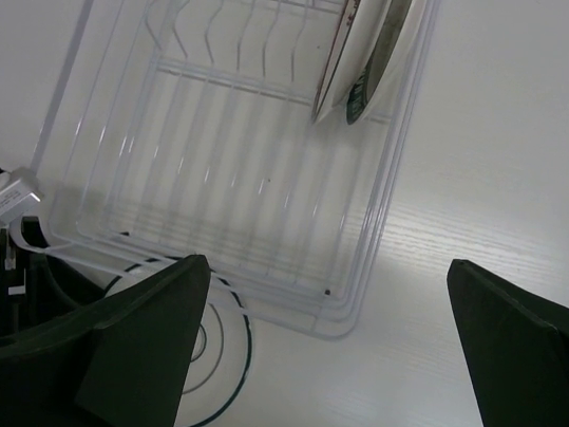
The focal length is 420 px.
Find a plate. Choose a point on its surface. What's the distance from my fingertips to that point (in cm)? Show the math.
Where the fingertips would meet: at (325, 268), depth: about 14.9 cm
Plate: at (396, 38), depth: about 31.7 cm
Forward = object depth - fingertip depth = 31.7 - 14.9 = 16.8 cm
Right of the fingertips: about 5.1 cm
Down from the fingertips: about -15.1 cm
Distance = sqrt(forward^2 + right^2 + down^2) = sqrt(16.8^2 + 5.1^2 + (-15.1)^2) = 23.2 cm
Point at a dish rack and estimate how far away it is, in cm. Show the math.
Pixel: (181, 147)
Edge pixels: (72, 66), (402, 148)
Span in pixels = sqrt((402 - 72)^2 + (148 - 66)^2) = 340 px
Actual span: about 39.2 cm
Distance from the camera = focal length * actual span / span in pixels = 420 * 39.2 / 340 = 48.4 cm
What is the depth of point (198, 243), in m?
0.448
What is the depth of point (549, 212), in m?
0.420
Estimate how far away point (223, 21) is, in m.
0.468
